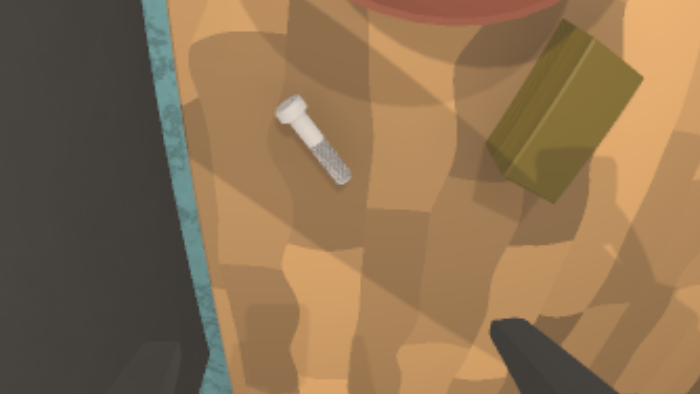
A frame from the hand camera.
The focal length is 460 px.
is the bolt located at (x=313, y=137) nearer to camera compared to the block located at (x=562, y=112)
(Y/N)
N
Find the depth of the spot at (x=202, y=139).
About 24.3 centimeters
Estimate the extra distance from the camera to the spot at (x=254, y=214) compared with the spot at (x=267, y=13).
About 6.7 centimeters
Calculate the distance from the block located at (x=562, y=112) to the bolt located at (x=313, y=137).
About 12.1 centimeters
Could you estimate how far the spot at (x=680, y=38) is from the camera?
About 20.6 centimeters
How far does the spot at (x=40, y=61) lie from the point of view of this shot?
About 46.5 centimeters
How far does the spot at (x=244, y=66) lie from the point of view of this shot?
About 22.1 centimeters
